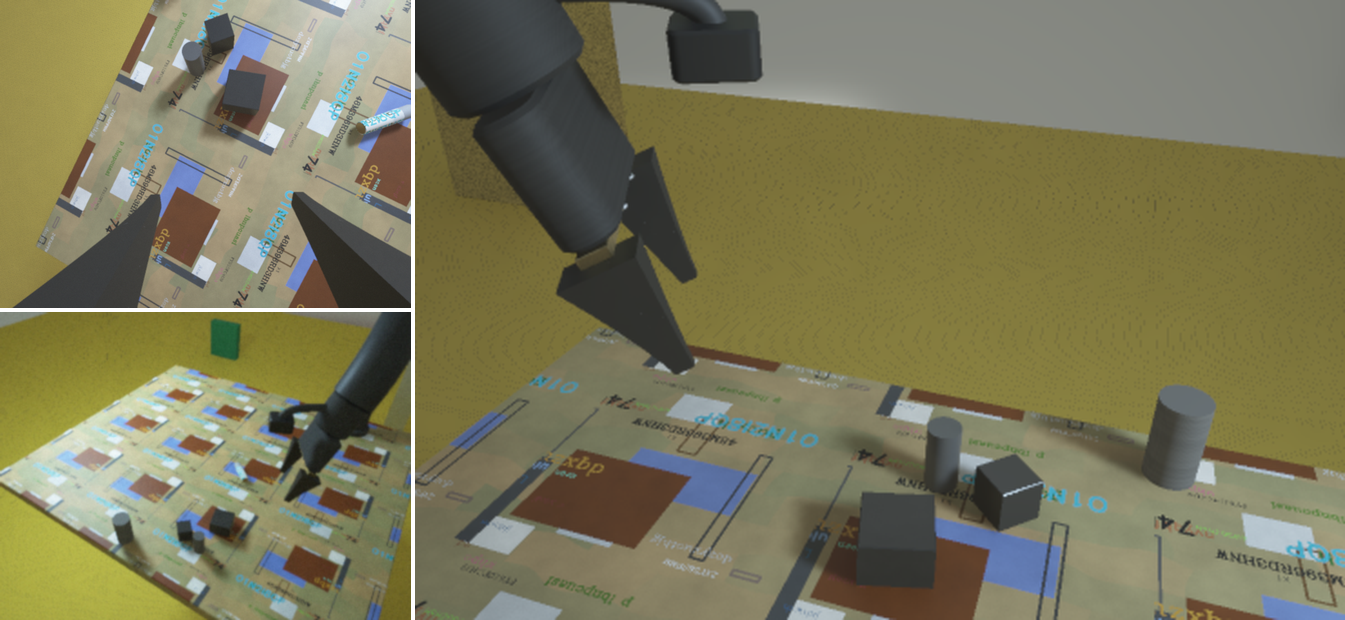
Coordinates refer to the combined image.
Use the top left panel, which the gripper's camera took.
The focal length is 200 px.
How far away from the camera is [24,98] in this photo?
133.3 centimetres

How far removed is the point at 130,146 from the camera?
0.311m

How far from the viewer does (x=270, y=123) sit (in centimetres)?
29.2

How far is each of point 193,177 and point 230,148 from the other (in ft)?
0.232

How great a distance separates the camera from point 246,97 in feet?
0.862

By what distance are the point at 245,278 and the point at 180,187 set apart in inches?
6.32

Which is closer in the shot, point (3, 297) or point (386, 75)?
point (386, 75)

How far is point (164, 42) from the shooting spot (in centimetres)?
30.9

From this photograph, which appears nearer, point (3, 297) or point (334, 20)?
point (334, 20)

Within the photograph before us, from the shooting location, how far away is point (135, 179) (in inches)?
12.19

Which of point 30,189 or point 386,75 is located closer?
point 386,75

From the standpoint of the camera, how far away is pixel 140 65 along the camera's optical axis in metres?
0.312

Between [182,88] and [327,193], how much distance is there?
0.258m

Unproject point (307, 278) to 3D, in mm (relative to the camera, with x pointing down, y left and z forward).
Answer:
(174, -144, 283)

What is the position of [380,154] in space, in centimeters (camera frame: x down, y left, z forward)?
(0.1, -24.0, 27.7)

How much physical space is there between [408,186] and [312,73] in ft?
0.658

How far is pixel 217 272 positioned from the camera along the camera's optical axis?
295mm
